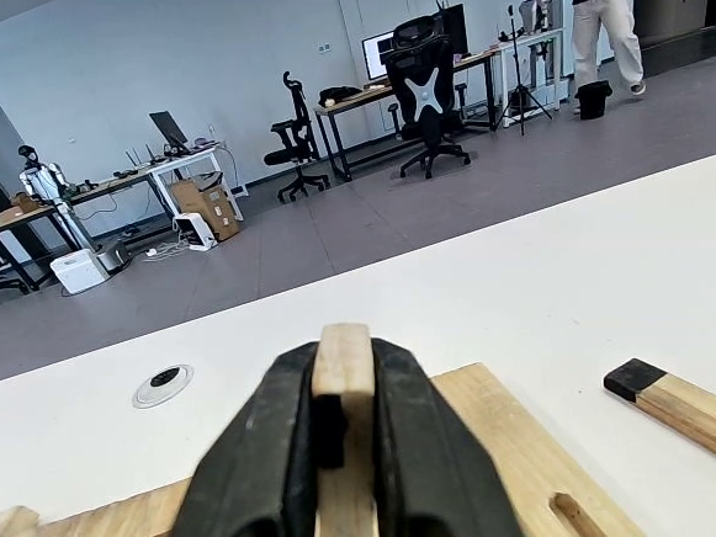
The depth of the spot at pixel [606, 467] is 17 cm.
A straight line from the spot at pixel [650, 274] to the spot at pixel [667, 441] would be 16 cm long.
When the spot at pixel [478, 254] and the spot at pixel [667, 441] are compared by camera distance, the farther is the spot at pixel [478, 254].
